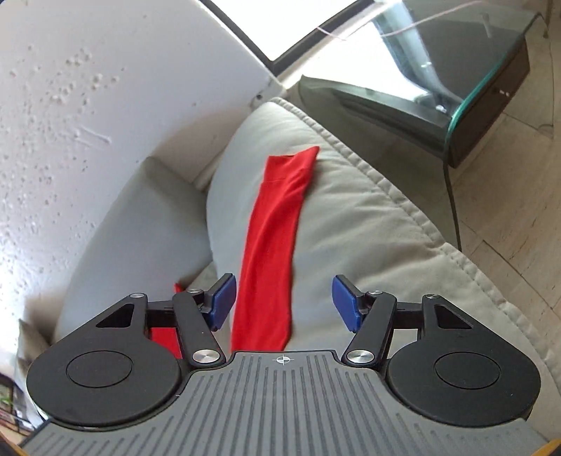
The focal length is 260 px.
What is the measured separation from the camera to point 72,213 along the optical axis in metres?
0.556

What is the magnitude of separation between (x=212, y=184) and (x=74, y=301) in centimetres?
59.1

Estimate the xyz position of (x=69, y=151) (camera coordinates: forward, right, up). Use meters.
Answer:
(0.471, -0.549, 0.183)

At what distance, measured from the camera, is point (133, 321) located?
68mm

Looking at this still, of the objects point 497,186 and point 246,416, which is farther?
point 497,186

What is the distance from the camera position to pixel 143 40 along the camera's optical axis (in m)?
0.413

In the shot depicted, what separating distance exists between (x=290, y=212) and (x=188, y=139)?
0.433 m

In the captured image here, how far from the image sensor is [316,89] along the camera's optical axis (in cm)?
59.1

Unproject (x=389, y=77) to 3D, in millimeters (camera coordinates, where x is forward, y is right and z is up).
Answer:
(389, 181, 260)

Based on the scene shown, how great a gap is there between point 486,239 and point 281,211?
26.63 inches

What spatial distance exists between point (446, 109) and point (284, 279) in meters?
0.297

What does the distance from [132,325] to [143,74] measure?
1.999 feet

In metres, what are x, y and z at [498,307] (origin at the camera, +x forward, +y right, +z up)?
(0.146, 0.163, -0.065)

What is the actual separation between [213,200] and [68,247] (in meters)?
0.553

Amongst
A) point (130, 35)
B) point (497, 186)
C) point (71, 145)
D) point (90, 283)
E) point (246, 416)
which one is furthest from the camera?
point (497, 186)

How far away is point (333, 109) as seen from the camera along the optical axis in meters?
0.619

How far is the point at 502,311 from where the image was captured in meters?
0.142

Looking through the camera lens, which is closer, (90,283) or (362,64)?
(362,64)

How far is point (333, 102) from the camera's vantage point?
59.4 centimetres

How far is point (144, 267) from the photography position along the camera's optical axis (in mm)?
558

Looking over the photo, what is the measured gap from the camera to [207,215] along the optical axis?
1.739ft

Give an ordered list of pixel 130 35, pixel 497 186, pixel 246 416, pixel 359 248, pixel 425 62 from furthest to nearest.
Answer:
pixel 497 186
pixel 130 35
pixel 425 62
pixel 359 248
pixel 246 416

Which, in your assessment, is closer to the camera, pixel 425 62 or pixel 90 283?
pixel 425 62
